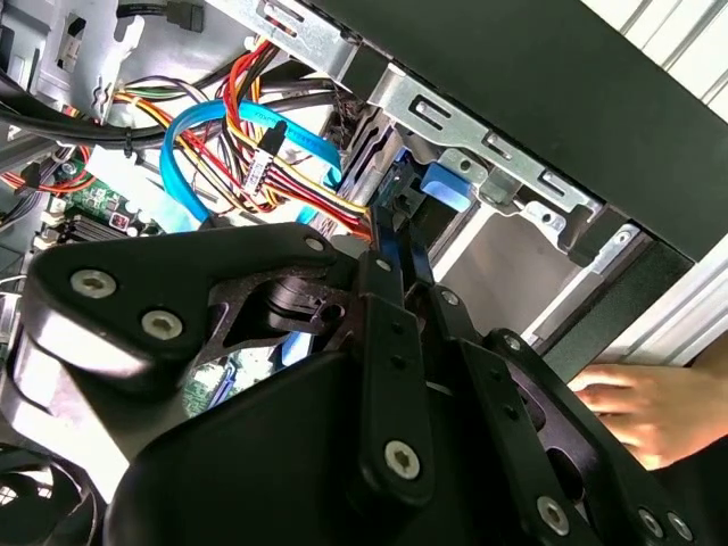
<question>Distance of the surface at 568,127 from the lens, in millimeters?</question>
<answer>Approximately 127 mm.</answer>
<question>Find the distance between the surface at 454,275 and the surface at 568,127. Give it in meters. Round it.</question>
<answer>About 0.18 m, straight-line.</answer>
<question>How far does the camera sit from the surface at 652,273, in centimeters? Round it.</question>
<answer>Looks like 15 cm.</answer>
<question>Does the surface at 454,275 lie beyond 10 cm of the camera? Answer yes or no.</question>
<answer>Yes.</answer>
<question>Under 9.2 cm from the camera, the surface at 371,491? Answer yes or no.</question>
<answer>Yes.</answer>
